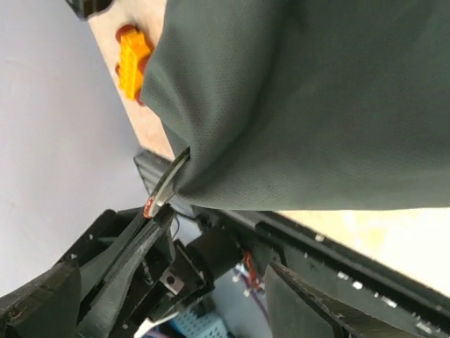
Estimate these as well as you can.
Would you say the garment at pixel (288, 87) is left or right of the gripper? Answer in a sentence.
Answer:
Relative to the end effector, the garment at pixel (288, 87) falls on the right.
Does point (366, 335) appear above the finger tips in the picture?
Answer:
No.
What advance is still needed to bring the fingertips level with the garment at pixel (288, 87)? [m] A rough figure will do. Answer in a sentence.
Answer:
Measured along the approach axis, the fingertips are short of the garment at pixel (288, 87) by 0.07 meters.
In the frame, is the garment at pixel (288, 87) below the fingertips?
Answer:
No.
